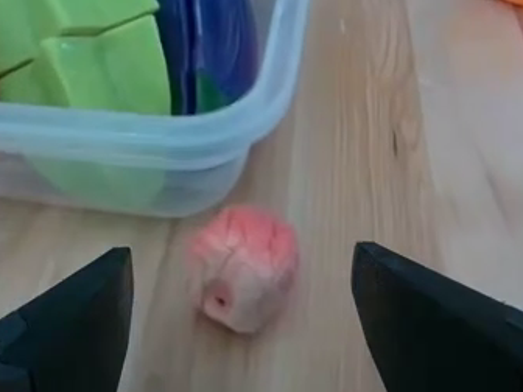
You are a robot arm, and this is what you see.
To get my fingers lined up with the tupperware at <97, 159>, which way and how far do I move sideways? Approximately 3.1 centimetres left.
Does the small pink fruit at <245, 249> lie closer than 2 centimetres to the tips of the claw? yes
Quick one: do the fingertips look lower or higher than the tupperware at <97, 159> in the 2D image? In the 2D image, the fingertips appear lower than the tupperware at <97, 159>.
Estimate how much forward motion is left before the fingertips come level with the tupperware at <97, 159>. Around 0.7 centimetres to go.
